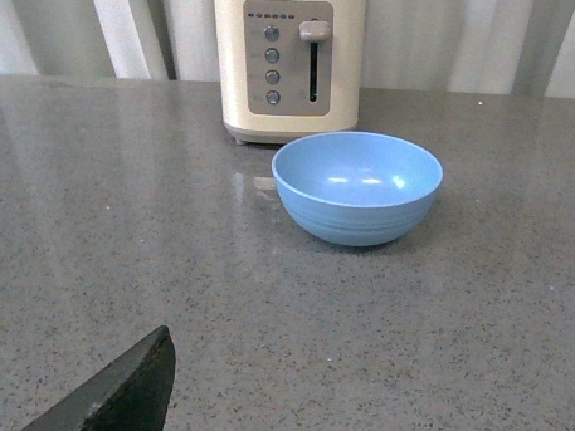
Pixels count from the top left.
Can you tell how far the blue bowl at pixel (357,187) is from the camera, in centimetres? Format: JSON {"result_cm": 47.9}
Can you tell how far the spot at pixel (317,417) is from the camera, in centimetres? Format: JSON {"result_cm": 26.7}
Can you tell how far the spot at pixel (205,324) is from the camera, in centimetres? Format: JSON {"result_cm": 33.4}
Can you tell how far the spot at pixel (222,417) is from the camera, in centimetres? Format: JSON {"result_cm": 26.9}
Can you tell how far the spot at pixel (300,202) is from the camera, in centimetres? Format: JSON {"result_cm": 37.8}
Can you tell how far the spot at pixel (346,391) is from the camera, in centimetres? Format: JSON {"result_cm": 28.2}
